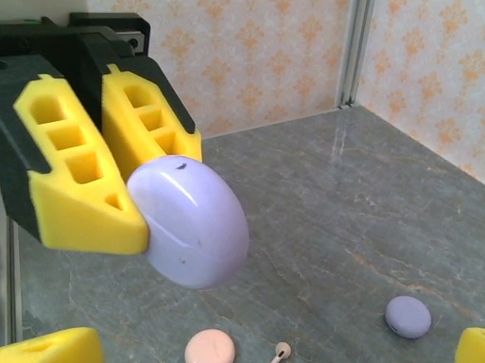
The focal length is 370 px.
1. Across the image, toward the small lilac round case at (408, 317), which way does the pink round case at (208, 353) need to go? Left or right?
right
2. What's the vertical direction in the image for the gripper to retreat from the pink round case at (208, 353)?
up
